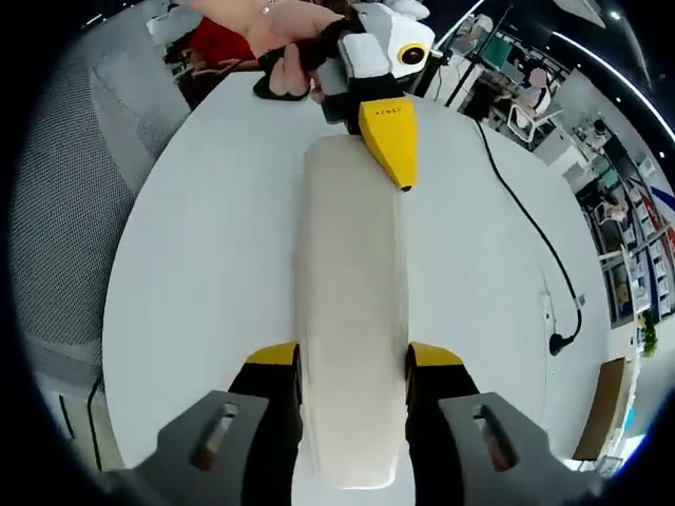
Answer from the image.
Query: what depth is the point at (311, 269) at
Measure in cm. Leave out the unit.
Result: 10.0
Query: Please report the distance between the lens and the point at (540, 244). Measure in cm. Leave out the unit.
Result: 29.8
Query: What's farther from the viewpoint: the point at (368, 258) or the point at (434, 287)?
Result: point at (434, 287)
Query: What is the Euclidean distance between the point at (540, 244) and the point at (175, 231) (cm)? Leave out the unit.
Result: 54.2
